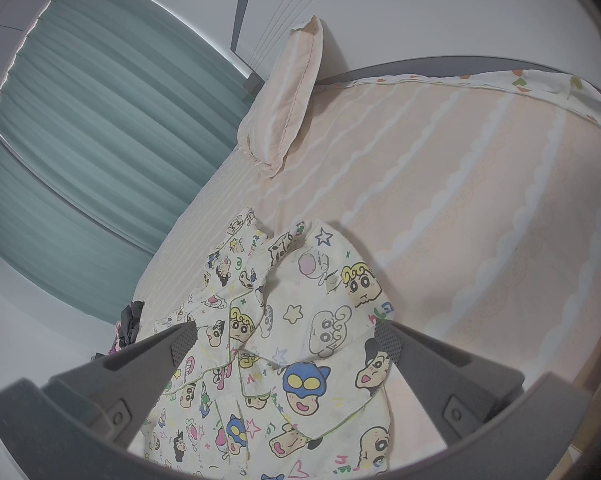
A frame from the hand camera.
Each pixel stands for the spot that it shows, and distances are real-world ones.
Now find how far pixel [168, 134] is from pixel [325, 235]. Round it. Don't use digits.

One hundred fifty-eight centimetres

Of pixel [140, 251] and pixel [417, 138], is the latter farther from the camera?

No

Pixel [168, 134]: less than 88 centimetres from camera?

No

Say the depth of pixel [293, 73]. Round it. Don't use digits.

Thirty-seven centimetres

